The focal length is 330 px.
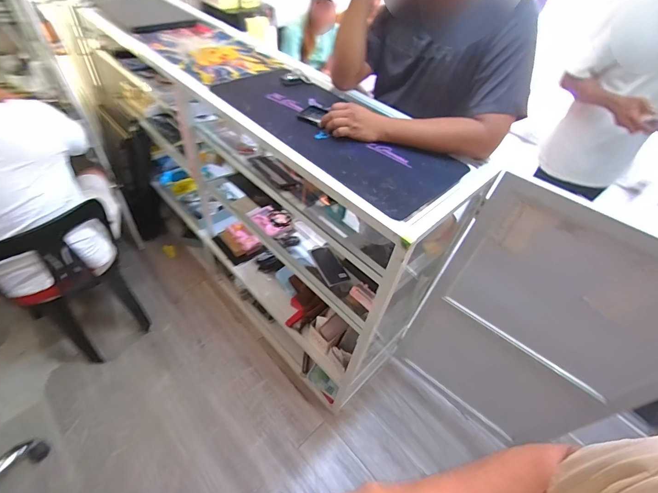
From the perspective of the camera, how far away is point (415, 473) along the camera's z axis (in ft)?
4.153

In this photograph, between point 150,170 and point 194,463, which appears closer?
point 194,463

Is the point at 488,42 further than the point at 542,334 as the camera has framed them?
No

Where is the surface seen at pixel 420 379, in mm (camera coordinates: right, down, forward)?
(405, 594, 1495)

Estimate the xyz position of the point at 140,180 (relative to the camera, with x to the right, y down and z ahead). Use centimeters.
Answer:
(-95.0, -33.3, 161.0)

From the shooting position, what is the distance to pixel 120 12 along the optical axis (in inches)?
51.01

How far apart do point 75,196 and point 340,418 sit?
1.261 m

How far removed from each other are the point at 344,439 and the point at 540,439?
2.460ft

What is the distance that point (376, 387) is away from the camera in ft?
4.821

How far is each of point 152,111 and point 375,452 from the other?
1.751 metres

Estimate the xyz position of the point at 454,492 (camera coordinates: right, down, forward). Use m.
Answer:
(0.128, 0.253, 0.349)

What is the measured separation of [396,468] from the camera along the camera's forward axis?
1.268 metres

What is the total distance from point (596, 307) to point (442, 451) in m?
0.826

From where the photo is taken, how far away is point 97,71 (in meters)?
1.501

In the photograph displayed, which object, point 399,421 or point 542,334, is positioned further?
point 399,421

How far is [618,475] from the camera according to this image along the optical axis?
20.9 cm

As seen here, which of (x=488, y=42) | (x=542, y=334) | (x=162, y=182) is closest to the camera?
(x=488, y=42)

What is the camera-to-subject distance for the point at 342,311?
100.6 centimetres

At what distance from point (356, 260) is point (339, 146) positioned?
27.8 cm

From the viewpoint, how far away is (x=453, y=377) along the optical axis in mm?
1429

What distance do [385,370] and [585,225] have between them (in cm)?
104.6

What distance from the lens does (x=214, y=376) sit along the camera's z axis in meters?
1.407

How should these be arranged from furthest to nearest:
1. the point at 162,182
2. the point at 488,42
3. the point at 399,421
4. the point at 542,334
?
1. the point at 162,182
2. the point at 399,421
3. the point at 542,334
4. the point at 488,42
